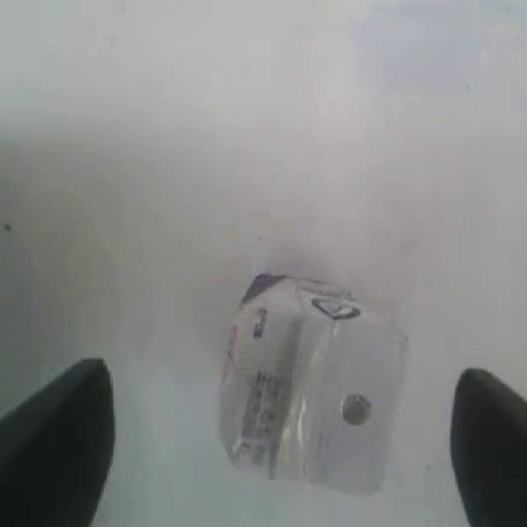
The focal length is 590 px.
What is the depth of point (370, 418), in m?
0.154
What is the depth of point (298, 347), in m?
0.150
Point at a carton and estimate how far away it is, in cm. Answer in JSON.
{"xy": [312, 384], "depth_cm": 15.1}
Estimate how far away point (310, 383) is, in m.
0.151
